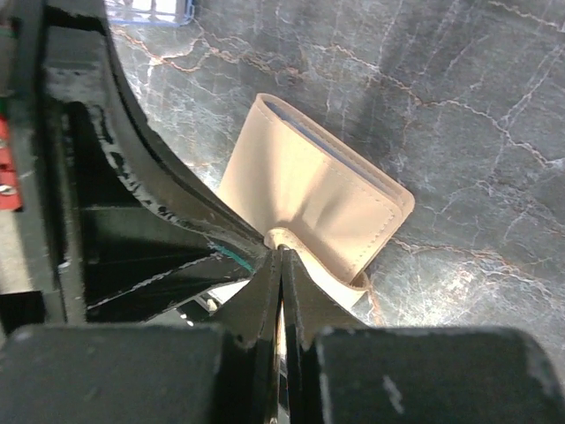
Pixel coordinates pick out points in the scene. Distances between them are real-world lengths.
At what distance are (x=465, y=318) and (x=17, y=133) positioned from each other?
15.5cm

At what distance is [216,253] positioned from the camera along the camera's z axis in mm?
144

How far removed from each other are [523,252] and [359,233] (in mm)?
56

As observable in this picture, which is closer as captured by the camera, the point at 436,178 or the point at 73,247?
the point at 73,247

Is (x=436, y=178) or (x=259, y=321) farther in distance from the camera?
(x=436, y=178)

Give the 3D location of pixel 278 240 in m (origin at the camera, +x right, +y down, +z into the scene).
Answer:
(-0.002, 0.012, 0.164)

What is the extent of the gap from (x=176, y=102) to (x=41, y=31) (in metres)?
0.13

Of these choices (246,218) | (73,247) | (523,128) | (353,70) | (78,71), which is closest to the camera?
(78,71)

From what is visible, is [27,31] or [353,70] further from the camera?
[353,70]

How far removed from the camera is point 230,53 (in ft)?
0.56

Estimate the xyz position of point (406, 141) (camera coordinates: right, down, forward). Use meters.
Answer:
(0.046, -0.026, 0.141)

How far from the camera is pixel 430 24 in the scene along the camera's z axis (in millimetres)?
124

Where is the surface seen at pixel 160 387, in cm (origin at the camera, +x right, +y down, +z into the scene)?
(-1.0, 1.4, 3.1)

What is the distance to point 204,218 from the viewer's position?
123 millimetres

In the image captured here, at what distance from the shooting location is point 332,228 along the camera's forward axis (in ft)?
0.49

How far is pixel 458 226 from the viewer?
0.459 feet

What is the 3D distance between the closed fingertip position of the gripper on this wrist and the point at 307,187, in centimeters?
2.9

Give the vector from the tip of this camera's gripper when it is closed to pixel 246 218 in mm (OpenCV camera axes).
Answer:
(-17, -15, 27)

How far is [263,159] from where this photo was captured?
159mm

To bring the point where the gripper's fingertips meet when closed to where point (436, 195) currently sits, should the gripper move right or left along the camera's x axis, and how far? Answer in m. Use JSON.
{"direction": "right", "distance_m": 0.057}

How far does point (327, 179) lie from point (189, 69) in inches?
3.72

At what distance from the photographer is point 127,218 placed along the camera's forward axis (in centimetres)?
11.4

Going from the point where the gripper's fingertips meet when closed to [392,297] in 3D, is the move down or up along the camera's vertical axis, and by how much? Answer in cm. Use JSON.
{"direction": "down", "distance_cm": 1.9}

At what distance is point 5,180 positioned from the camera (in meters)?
0.06

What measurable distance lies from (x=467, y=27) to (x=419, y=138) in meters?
0.04

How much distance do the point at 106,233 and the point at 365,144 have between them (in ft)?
0.32

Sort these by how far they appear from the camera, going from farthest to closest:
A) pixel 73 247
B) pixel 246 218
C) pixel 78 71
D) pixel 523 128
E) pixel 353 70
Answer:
pixel 246 218 > pixel 353 70 > pixel 523 128 > pixel 73 247 > pixel 78 71
